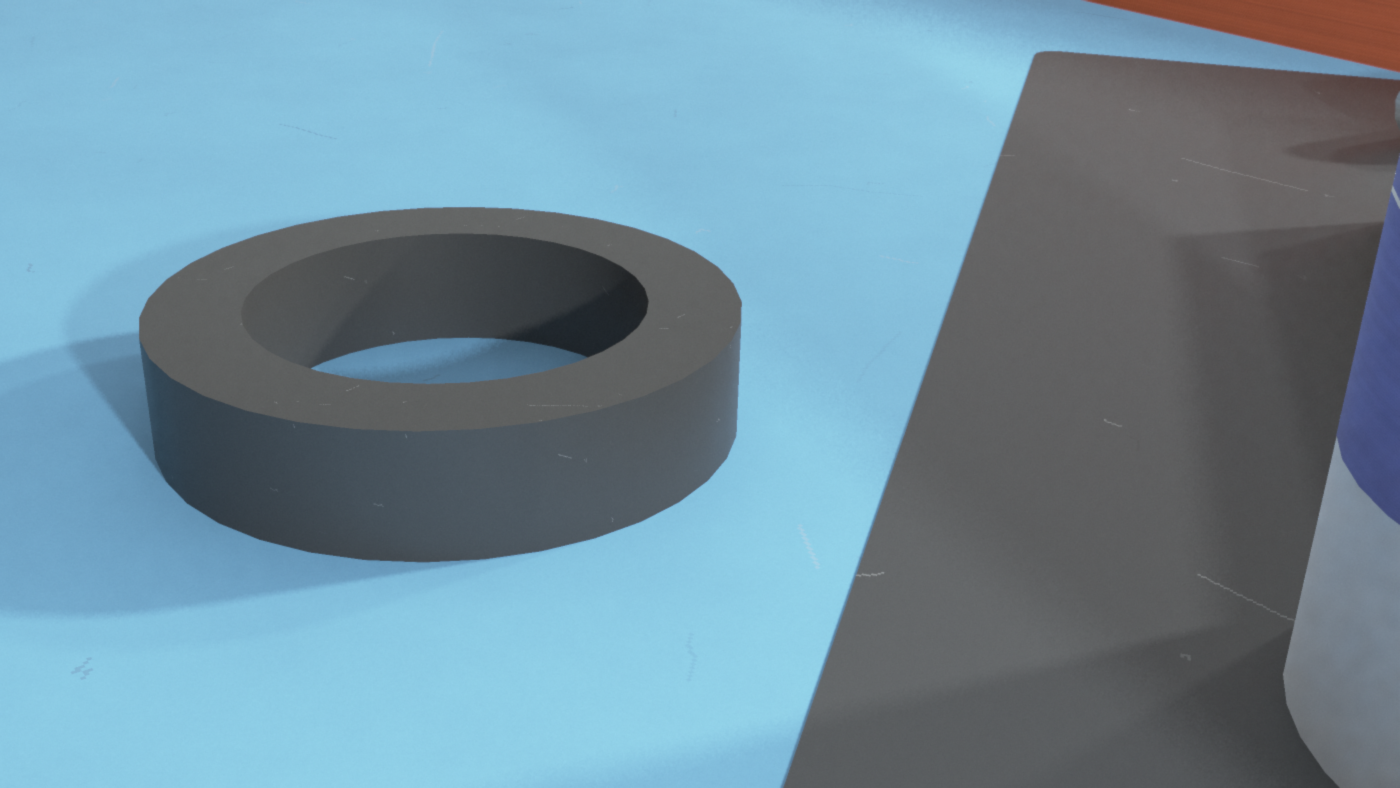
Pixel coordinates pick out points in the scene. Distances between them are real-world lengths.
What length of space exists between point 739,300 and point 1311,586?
0.121 m

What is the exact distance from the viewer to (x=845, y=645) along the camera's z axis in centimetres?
23.6

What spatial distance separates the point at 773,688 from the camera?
0.226 meters

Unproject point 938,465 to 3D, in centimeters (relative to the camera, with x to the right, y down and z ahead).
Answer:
(4.5, 1.3, 29.1)

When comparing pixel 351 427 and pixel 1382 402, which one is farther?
pixel 351 427

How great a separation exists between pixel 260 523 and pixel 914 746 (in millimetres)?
115

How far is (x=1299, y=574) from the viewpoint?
10.19 inches

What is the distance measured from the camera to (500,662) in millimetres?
230

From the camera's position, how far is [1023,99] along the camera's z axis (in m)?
0.543

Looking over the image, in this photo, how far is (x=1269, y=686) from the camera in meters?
0.230

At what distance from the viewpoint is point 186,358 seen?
10.53 inches

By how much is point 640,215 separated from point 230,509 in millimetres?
182

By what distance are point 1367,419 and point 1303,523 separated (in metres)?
0.079

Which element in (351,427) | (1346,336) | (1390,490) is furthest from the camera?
(1346,336)

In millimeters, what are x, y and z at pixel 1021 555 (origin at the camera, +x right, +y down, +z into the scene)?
(54, 27, 262)

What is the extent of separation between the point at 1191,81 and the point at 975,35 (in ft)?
0.324

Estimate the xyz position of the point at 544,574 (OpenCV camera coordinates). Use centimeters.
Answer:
(-2.5, 2.9, 25.3)

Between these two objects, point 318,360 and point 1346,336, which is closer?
point 318,360

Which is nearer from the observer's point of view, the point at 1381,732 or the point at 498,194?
the point at 1381,732

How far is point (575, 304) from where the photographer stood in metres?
0.329

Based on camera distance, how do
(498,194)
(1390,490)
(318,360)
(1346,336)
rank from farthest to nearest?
(498,194) > (1346,336) > (318,360) > (1390,490)

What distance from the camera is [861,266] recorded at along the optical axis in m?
0.387

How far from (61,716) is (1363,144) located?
435mm
